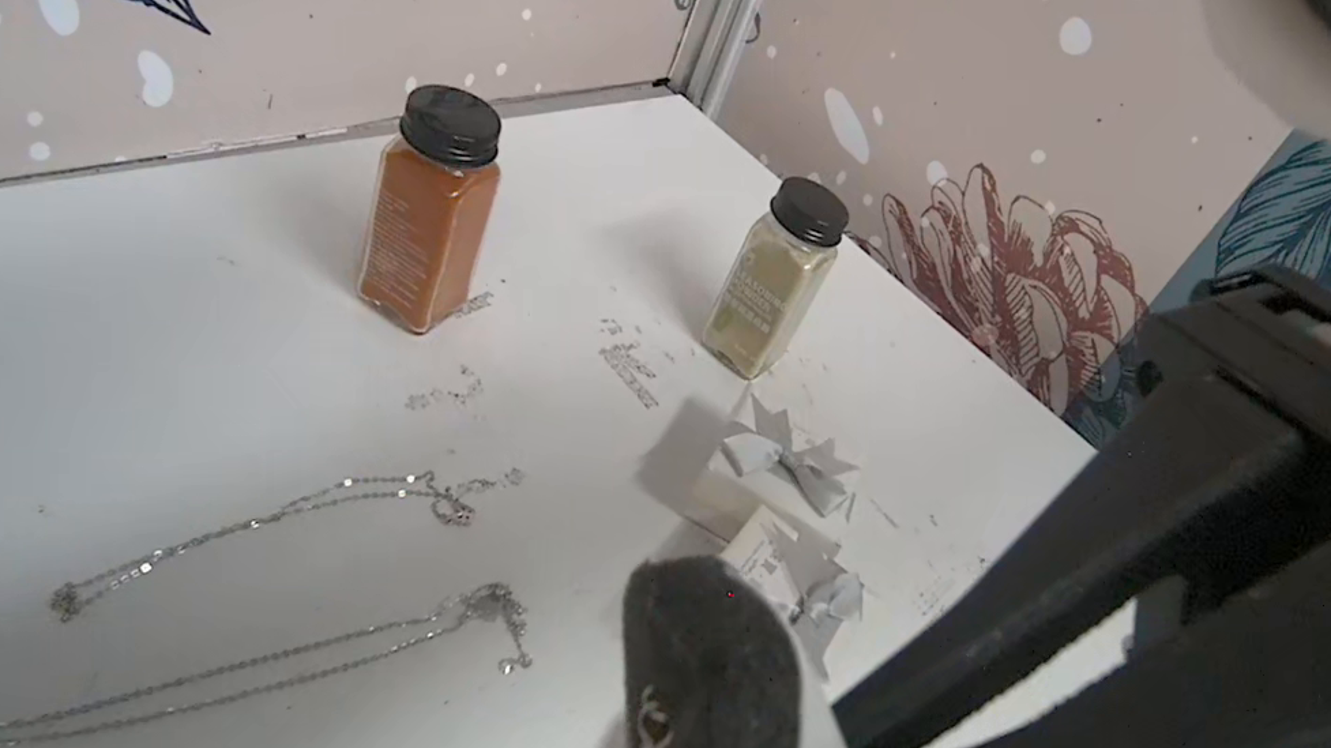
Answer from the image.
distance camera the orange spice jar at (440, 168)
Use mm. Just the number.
408
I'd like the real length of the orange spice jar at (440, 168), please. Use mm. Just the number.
110
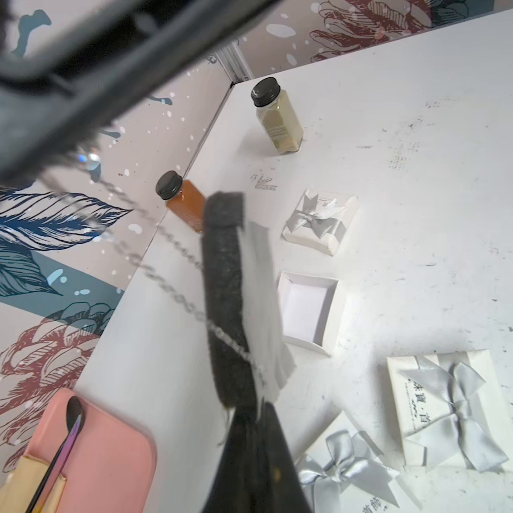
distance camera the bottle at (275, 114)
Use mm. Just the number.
427
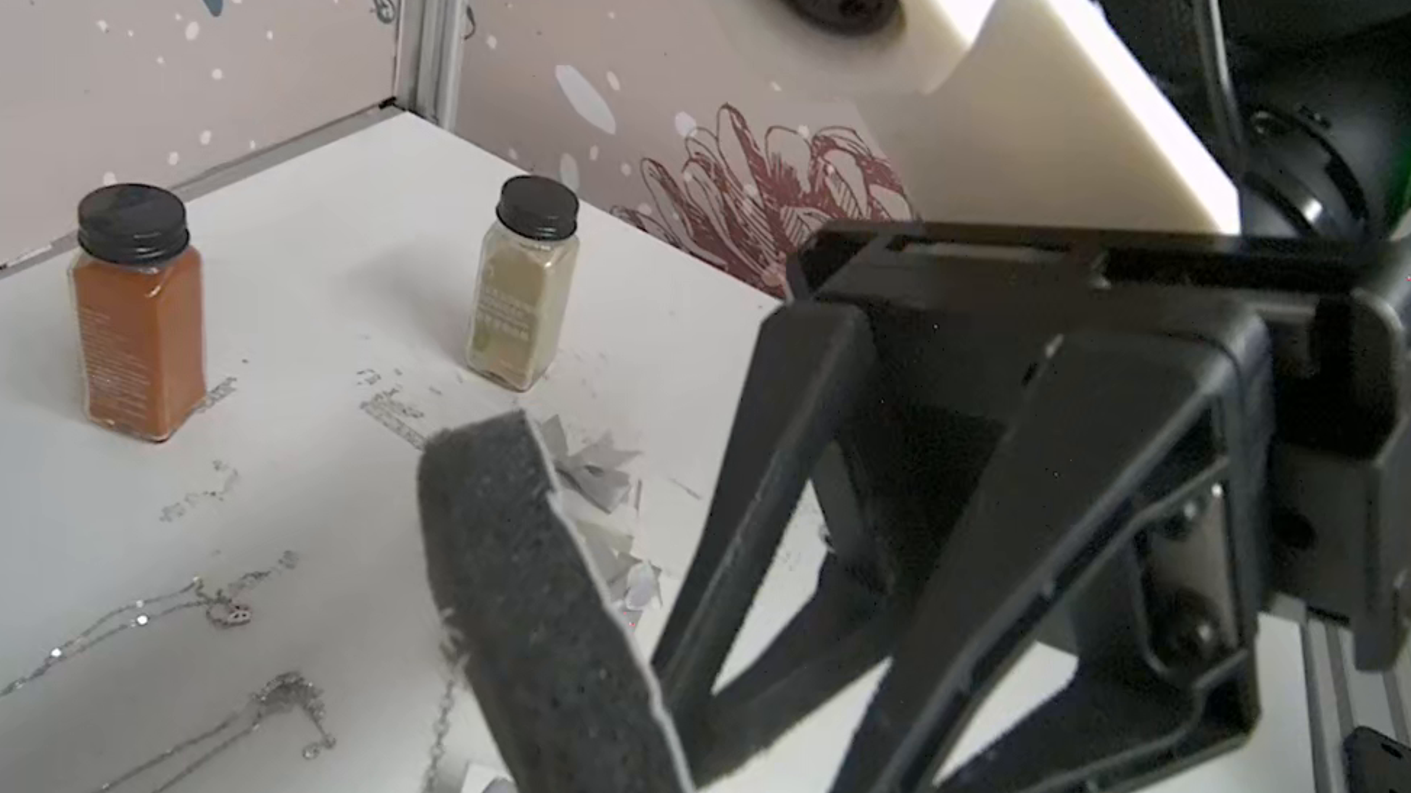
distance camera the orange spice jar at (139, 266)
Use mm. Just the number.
414
